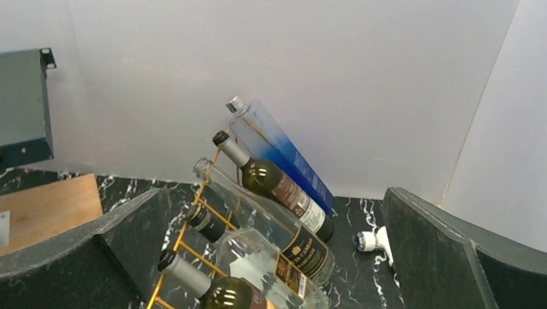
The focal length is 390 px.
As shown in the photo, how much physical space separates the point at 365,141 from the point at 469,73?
0.238 m

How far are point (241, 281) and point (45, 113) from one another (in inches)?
15.15

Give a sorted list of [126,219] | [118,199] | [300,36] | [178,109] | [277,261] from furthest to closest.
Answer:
[118,199] > [178,109] > [300,36] > [277,261] > [126,219]

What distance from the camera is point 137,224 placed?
121 mm

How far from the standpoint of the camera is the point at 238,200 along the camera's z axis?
0.611 meters

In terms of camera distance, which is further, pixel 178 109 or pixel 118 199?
pixel 118 199

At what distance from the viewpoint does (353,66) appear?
719 mm

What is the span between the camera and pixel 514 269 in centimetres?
6.6

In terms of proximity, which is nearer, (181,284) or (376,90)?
(181,284)

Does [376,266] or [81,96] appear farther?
[81,96]

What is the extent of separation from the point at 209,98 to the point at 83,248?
0.725m

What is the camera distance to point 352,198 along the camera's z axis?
889mm

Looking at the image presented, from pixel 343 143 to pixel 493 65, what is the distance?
0.318 m

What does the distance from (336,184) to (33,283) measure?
84.9 cm

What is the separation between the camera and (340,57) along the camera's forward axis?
0.714 meters

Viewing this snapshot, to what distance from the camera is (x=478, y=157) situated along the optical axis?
2.271 ft

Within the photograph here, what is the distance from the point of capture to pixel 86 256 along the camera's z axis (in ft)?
0.297

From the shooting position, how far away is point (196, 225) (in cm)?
52.6

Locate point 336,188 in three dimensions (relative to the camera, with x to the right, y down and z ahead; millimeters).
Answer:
(148, 78, 900)

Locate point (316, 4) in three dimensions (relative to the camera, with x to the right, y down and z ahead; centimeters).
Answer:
(7.5, -26.1, 66.5)

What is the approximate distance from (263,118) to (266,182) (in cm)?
12.5

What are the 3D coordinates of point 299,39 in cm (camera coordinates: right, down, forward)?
(4.8, -21.2, 70.6)

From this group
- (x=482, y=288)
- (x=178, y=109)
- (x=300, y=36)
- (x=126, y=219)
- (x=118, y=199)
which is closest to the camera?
(x=482, y=288)
